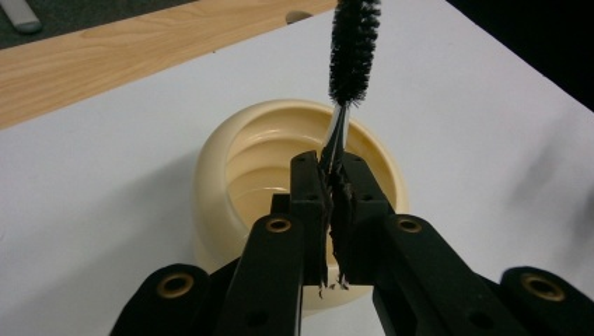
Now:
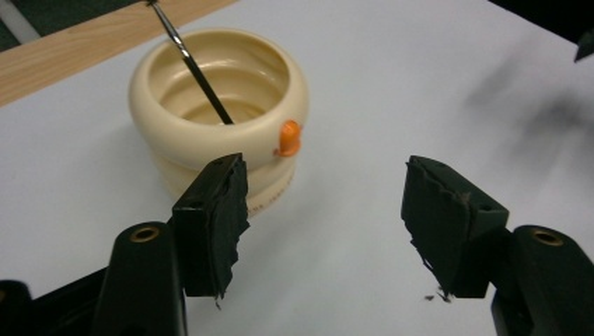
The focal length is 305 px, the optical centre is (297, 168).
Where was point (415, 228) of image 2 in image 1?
on the gripper
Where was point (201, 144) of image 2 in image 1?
hidden
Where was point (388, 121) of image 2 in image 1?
[438, 203]
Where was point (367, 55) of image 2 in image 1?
[416, 118]
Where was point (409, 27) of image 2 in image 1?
[457, 89]
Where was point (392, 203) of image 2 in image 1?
hidden
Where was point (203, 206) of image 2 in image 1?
on the gripper
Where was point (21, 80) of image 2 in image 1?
[16, 91]
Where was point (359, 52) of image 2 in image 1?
[408, 113]
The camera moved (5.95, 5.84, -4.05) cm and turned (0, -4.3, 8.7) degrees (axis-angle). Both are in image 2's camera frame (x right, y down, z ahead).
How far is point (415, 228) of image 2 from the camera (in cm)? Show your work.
Match in image 1: it moves with the camera, so can't triangulate
Estimated depth ≈ 9.4 cm
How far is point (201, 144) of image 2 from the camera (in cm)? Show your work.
Match in image 1: hidden, so can't triangulate
Estimated depth ≈ 15.3 cm
